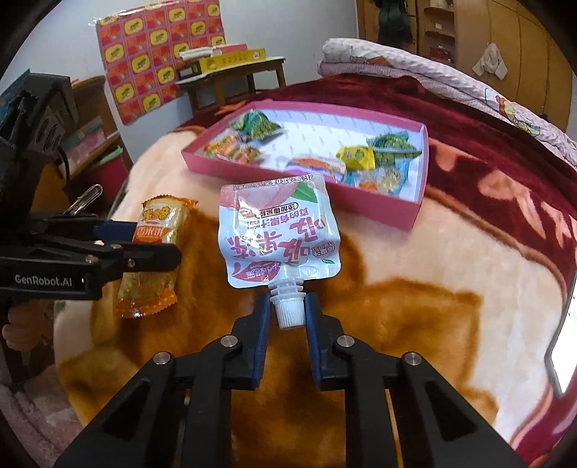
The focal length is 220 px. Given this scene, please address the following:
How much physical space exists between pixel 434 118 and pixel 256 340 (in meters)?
0.538

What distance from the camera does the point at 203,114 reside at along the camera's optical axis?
0.462 m

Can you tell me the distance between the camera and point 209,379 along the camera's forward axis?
5.6 cm

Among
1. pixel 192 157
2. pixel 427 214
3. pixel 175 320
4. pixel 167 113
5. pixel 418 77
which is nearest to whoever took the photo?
pixel 175 320

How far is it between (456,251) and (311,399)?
0.158 metres

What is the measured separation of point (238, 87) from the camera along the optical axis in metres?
1.382

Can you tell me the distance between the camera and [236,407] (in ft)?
0.348

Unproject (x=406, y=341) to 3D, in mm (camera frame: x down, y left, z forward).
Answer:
(64, -75, 118)

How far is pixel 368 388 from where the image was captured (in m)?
0.052

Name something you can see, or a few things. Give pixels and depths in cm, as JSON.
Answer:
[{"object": "pink tray", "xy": [373, 203], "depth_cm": 16.5}, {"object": "blanket-covered bed", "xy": [415, 288], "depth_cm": 13.8}, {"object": "jelly pouch", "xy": [278, 234], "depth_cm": 12.4}]

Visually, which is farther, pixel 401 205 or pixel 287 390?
pixel 401 205

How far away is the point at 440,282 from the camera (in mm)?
136

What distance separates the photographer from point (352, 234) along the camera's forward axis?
0.577ft

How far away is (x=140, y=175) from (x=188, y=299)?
31.1cm

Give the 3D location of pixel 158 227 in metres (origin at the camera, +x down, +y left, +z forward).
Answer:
(-0.011, 0.098, 0.147)

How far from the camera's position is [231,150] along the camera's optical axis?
23.7cm

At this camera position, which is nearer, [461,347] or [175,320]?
[461,347]

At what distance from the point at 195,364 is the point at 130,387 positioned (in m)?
0.028
